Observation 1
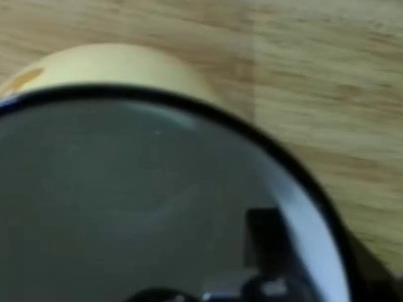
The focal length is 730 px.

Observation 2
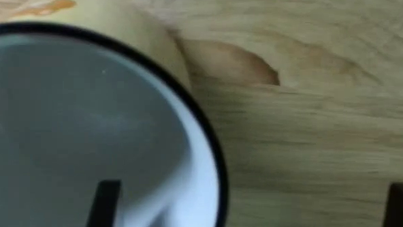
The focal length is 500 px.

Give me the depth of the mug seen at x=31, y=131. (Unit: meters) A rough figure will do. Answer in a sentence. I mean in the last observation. The mug seen at x=31, y=131 lies at roughly 0.20 m from the camera.
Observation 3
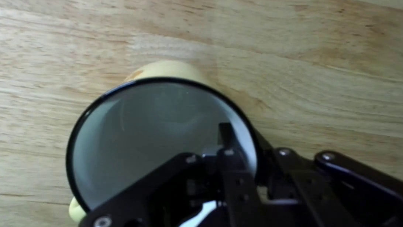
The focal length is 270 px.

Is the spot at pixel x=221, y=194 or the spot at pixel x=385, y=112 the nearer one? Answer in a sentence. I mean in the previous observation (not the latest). Comparing the spot at pixel x=221, y=194 with the spot at pixel x=385, y=112, the nearer to the camera is the spot at pixel x=221, y=194.
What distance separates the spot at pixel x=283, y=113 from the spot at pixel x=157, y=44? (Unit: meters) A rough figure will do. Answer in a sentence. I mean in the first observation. As the crow flies, the spot at pixel x=283, y=113 to the spot at pixel x=157, y=44 is 0.04 m.
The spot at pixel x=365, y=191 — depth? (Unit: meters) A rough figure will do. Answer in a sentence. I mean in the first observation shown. The distance between the lens and the spot at pixel x=365, y=191 is 0.22 m.
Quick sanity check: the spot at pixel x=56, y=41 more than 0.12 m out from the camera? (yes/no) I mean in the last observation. yes
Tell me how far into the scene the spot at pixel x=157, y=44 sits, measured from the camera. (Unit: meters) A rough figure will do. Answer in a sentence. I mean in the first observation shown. The camera sees the spot at pixel x=157, y=44 at a depth of 0.21 m.
